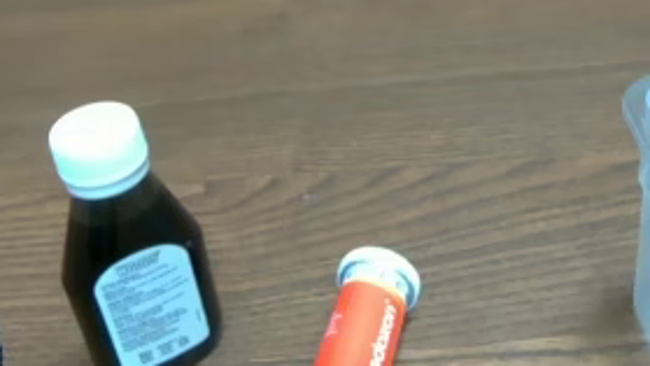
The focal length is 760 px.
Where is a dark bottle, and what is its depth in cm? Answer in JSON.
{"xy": [136, 266], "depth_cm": 26.7}
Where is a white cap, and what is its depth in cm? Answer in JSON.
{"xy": [101, 148], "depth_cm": 25.2}
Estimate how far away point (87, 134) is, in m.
0.253
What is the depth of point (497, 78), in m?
0.472
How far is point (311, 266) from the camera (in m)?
0.345
